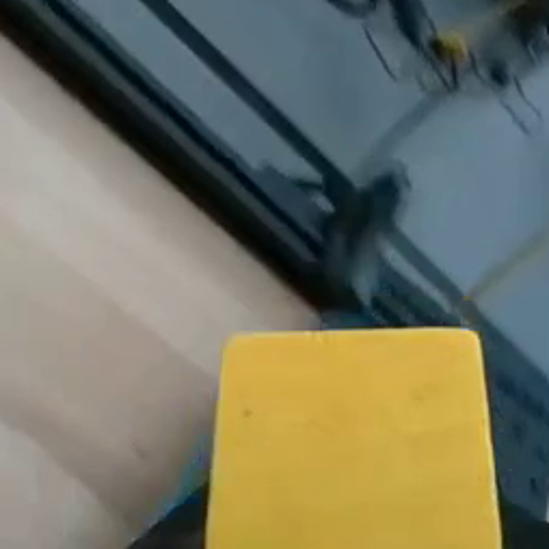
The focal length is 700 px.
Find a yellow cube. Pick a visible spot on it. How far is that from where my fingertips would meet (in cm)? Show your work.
Where the fingertips would meet: at (343, 495), depth ≈ 10.9 cm
Yellow cube: at (351, 480), depth ≈ 8.0 cm
Forward = object depth − fingertip depth = 8.0 − 10.9 = -2.9 cm
Right of the fingertips ≈ -0.2 cm
Down from the fingertips ≈ -0.7 cm
Distance = √(forward² + right² + down²) = √((-2.9)² + (-0.2)² + (-0.7)²) = 3.0 cm
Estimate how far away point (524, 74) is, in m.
2.52
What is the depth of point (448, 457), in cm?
8.1
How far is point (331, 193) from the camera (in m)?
0.33
